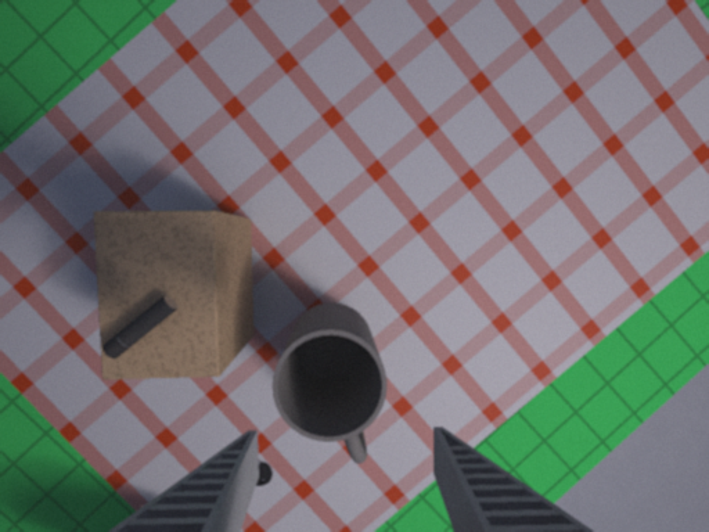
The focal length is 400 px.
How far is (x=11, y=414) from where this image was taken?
0.327 metres

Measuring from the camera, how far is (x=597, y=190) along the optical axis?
335 millimetres

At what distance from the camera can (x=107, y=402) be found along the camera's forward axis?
0.329m

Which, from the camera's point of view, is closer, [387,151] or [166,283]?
[166,283]

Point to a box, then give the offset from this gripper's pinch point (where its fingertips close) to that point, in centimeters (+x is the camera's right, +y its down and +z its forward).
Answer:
(182, 272), offset (-9.5, -6.4, 8.2)

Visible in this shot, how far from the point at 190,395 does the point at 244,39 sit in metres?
0.292

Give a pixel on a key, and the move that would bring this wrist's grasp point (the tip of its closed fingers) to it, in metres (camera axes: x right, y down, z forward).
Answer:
(265, 474), offset (-0.072, 0.109, 0.191)

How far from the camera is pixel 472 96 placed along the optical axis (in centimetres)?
32.5

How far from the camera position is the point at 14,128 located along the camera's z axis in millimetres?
311

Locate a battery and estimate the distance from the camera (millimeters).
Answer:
[140,327], 217 millimeters

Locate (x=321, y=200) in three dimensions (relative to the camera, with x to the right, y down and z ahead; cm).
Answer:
(-2.7, -5.4, 32.5)

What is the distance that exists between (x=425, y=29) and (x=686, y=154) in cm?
24.3

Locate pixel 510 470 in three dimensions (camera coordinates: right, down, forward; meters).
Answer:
(0.137, 0.179, 0.349)

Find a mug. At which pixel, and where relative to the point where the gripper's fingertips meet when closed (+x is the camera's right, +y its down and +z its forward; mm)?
(331, 378), offset (-16, 27, 188)

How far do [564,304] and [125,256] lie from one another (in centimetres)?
33.2

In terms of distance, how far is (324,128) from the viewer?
322 mm

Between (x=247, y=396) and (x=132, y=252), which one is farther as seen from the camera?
(x=247, y=396)

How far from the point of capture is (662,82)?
0.331m

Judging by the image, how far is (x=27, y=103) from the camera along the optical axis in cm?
31.0

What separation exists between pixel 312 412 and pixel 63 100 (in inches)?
12.04

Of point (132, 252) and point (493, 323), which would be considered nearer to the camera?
point (132, 252)
